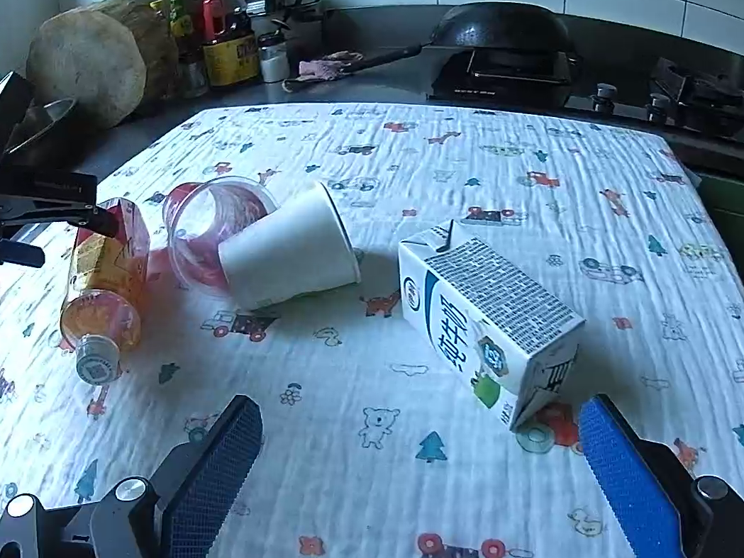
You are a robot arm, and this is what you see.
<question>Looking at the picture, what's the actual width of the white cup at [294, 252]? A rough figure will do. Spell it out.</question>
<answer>Six centimetres</answer>
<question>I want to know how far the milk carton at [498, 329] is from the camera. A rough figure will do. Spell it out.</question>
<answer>Twenty centimetres</answer>
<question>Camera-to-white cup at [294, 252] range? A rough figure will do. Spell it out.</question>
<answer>Twenty-eight centimetres</answer>
